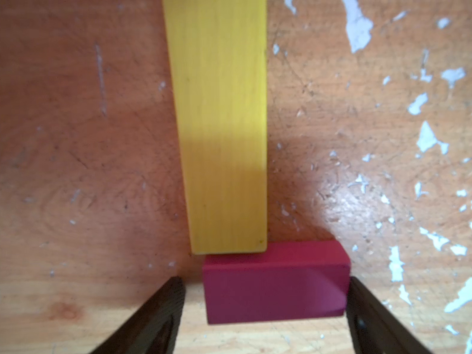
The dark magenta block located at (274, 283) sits 1.8 cm from the gripper's fingertips.
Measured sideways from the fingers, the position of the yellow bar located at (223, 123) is 1.2 cm to the left.
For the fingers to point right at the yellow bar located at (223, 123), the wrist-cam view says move up.
